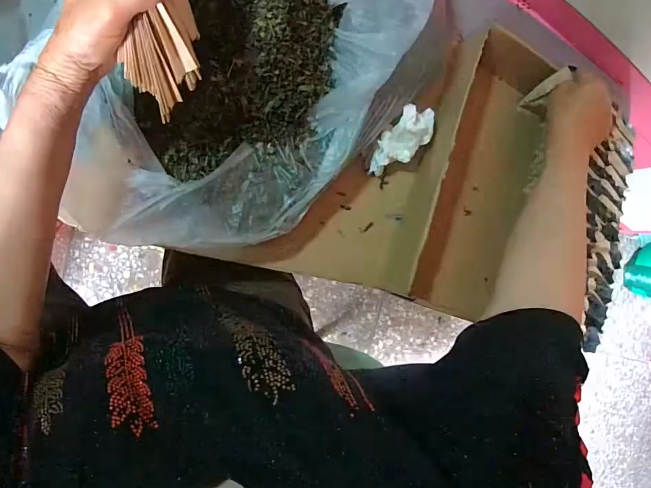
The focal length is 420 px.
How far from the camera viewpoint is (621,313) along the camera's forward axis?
4.423ft

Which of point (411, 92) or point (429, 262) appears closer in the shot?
point (411, 92)

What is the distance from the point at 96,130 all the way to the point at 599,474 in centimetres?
208.3

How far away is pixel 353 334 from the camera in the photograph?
1032 millimetres

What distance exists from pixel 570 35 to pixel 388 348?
2.749 ft

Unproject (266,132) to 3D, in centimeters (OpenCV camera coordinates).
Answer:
(-5.3, -9.9, 36.5)

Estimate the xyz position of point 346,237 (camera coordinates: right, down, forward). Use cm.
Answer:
(2.2, -0.7, 44.8)

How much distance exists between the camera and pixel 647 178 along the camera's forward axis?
85.4cm

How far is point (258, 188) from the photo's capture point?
0.36m

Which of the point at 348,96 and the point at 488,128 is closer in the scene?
the point at 348,96

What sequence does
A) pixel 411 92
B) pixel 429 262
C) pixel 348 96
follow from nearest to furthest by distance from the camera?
pixel 348 96 < pixel 411 92 < pixel 429 262

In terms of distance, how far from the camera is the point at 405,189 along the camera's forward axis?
46.3 cm

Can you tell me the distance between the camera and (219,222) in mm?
352

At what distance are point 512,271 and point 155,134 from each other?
32.6cm

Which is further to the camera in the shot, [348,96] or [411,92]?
[411,92]

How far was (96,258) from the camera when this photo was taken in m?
0.86

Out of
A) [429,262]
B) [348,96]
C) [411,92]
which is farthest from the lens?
[429,262]

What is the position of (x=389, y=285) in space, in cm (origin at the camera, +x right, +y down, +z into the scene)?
(7.0, 4.6, 45.9)

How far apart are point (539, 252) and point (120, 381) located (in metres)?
0.33

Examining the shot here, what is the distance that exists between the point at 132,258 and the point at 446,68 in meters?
0.76

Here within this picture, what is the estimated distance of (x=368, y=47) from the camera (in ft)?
1.14

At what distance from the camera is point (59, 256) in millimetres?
815

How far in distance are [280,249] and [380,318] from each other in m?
0.67
